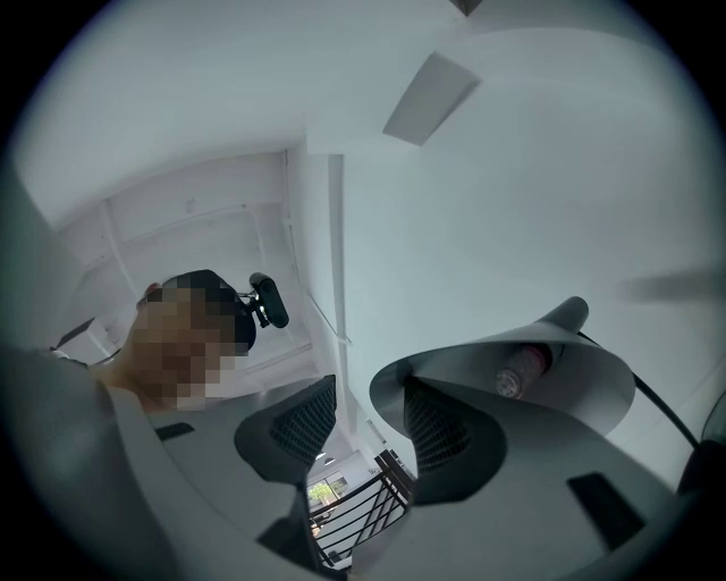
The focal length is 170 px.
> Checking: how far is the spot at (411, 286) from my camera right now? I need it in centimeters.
56.4
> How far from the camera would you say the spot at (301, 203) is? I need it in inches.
42.9
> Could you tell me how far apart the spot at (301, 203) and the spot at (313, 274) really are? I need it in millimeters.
538
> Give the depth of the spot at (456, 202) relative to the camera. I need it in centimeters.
34.7
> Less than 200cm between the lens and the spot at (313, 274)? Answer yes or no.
yes
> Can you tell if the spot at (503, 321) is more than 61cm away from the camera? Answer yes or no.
no
